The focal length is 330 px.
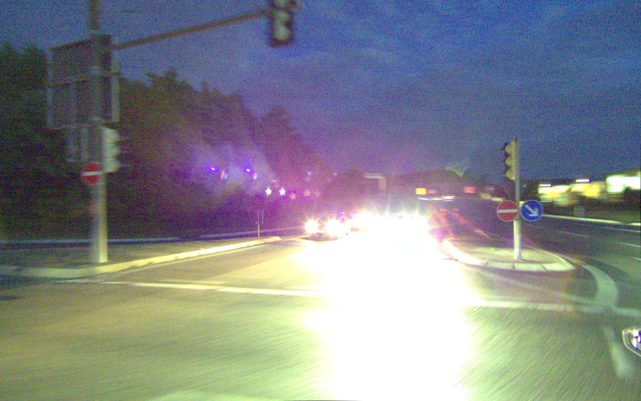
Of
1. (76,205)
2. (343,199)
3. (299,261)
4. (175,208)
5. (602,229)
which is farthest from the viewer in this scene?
(343,199)

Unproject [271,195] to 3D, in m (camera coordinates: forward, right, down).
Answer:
(36.03, -5.58, -0.73)

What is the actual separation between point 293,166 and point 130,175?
64.6 feet

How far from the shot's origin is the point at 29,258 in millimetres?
9568

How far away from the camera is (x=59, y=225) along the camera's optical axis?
71.6 ft

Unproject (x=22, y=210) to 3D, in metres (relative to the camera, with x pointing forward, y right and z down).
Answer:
(22.40, -20.45, 0.49)

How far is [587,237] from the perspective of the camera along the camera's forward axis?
53.2ft

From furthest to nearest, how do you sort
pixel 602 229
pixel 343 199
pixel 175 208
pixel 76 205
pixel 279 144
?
pixel 343 199
pixel 279 144
pixel 175 208
pixel 76 205
pixel 602 229

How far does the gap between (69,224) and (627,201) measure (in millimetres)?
46463

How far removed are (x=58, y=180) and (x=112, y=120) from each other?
20.7m

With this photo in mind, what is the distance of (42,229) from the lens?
21.3 metres

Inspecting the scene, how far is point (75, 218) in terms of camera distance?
22189 mm

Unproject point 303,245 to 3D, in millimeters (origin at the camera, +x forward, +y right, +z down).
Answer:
(14433, -851, 1798)

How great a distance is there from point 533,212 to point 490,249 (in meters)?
2.80

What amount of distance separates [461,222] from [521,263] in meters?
22.0

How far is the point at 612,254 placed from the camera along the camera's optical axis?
1129 cm

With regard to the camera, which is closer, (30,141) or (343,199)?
(30,141)

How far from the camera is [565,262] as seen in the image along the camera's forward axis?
917cm

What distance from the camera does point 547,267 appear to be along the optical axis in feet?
29.1

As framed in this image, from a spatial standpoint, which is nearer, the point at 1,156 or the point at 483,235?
the point at 483,235

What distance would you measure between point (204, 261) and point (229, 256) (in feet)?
3.36

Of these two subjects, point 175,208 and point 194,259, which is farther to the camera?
point 175,208

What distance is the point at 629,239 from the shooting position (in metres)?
14.8
